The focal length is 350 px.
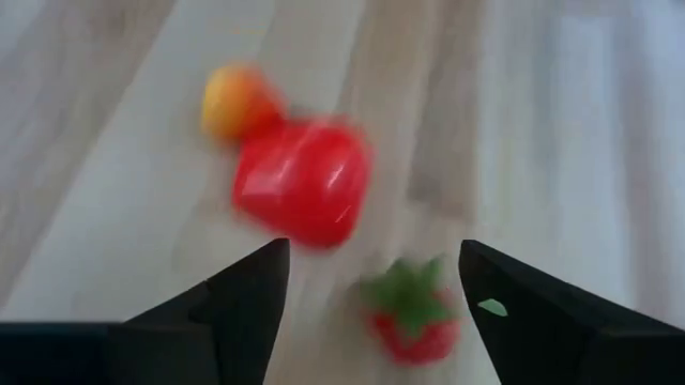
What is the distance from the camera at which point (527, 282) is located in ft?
0.245

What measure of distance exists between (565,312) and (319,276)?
0.317 feet

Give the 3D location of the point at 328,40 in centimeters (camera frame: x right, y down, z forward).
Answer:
(-0.8, -8.2, 18.5)

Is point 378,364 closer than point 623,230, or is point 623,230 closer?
point 378,364

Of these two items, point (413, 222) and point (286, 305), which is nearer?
point (286, 305)

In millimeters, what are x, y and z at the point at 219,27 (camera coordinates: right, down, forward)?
(-61, -82, 171)

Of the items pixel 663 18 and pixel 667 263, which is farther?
pixel 663 18

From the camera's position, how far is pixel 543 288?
7.2cm

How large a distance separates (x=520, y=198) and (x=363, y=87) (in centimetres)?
10.2

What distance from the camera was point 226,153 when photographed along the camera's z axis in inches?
5.95

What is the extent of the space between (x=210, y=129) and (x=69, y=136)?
55mm

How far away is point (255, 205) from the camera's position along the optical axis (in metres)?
0.132

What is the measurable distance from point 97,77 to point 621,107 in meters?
0.301

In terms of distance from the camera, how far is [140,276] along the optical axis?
0.419 ft

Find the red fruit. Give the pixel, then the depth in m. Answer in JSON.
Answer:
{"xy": [300, 183], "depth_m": 0.131}

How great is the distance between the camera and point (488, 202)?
178mm

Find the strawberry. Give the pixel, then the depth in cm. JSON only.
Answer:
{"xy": [412, 313], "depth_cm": 13.1}

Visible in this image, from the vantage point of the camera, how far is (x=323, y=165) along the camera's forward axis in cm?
13.4

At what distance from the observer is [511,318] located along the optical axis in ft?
0.259
